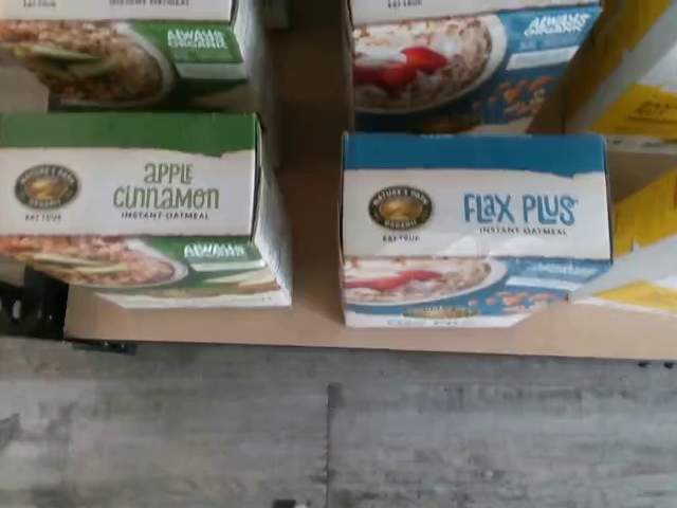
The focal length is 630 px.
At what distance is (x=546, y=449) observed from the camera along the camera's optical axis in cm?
54.5

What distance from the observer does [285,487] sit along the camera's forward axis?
0.543 metres

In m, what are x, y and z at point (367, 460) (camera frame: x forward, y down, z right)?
(0.546, 0.166, 0.017)

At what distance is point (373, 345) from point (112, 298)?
192 millimetres

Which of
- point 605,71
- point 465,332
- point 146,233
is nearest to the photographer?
point 146,233

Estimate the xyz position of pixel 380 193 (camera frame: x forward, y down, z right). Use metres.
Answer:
(0.296, -0.034, 0.015)

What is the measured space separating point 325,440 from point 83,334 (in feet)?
0.707

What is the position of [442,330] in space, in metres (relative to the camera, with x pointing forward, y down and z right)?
(0.483, 0.049, 0.072)

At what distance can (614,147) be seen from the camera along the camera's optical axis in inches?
19.56

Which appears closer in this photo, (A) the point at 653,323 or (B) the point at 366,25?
(B) the point at 366,25

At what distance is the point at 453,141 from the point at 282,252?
15.2 centimetres

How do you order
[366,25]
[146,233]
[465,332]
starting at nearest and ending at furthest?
1. [146,233]
2. [366,25]
3. [465,332]

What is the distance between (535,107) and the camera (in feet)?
1.379

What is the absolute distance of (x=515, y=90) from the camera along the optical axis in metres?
0.391

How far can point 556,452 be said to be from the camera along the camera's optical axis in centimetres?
54.4

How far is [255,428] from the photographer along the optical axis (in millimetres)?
553

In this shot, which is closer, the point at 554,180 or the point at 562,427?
the point at 554,180

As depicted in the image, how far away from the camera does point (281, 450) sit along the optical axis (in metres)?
0.549

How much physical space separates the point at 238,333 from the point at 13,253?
0.205 meters

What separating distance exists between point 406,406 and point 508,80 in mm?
293

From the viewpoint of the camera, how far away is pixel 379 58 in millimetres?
341

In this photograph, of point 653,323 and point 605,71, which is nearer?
point 605,71

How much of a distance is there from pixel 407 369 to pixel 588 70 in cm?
27.9
